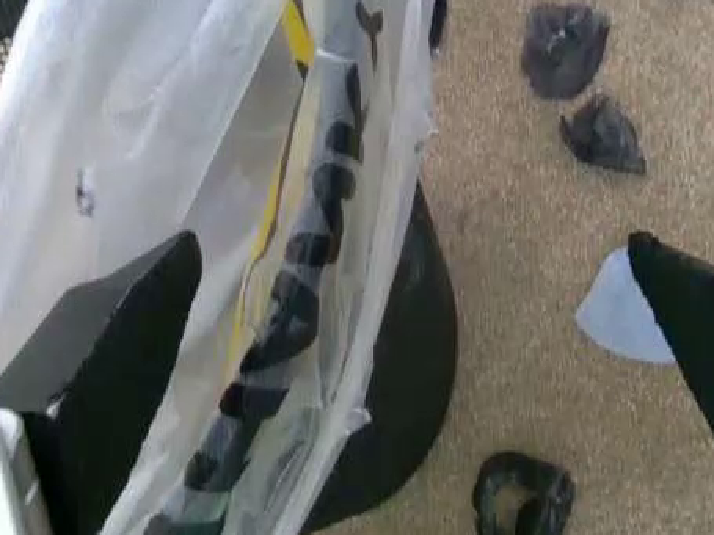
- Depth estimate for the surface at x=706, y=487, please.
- Maybe 28.5cm.
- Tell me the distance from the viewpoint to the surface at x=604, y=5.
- Roughly 36.7cm from the viewpoint.
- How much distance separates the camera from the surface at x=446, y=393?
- Estimated at 35.1cm.
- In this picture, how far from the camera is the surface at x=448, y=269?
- 37.0cm.
